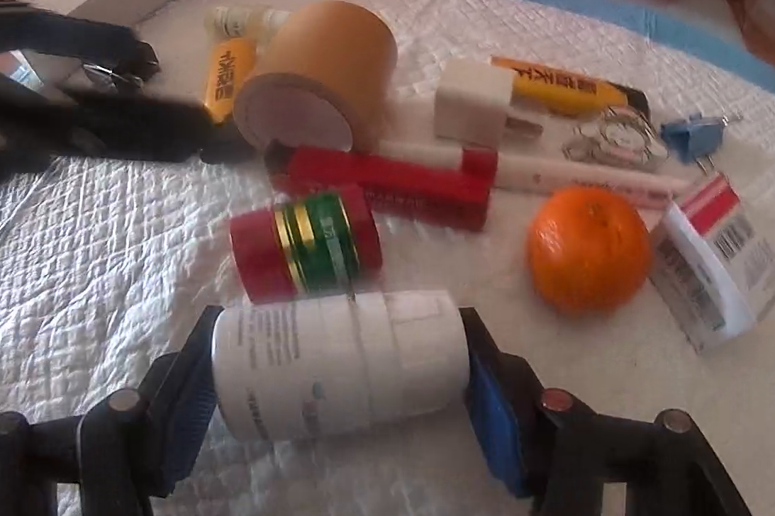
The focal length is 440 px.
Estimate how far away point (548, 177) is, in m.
0.146
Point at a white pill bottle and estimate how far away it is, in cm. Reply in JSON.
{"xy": [338, 363], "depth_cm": 9.1}
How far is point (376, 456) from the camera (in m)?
0.106
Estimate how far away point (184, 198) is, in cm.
16.7
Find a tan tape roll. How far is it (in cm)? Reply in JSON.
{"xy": [318, 82], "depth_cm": 13.2}
